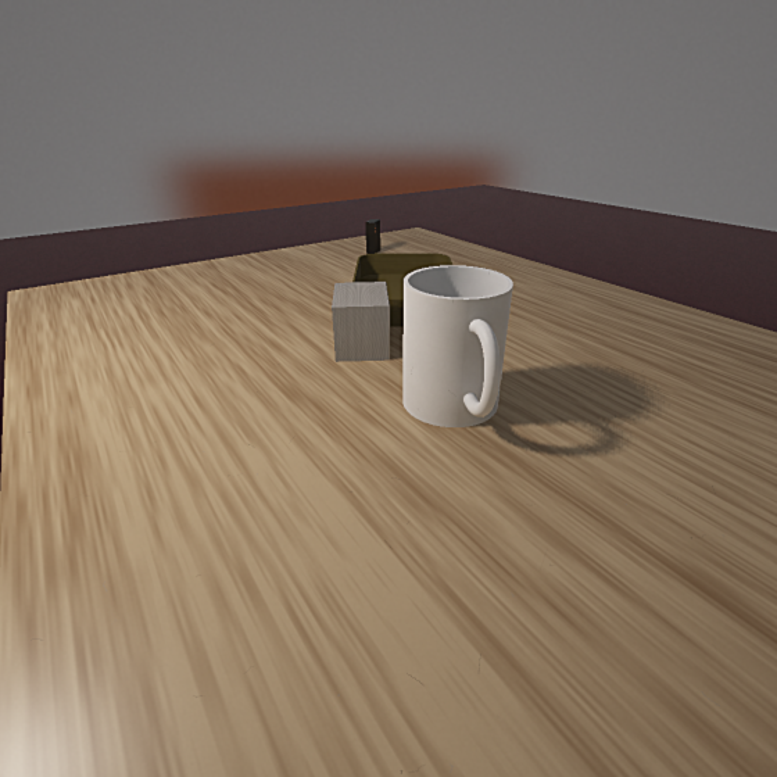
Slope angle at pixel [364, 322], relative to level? ~90°
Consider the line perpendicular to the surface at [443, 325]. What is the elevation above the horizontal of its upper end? ~0°
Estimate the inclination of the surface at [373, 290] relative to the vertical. ~90°
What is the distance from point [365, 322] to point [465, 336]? ~13.9 centimetres
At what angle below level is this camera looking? ~30°
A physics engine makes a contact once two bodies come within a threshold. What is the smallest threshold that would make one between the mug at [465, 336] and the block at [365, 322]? ~5.1 centimetres
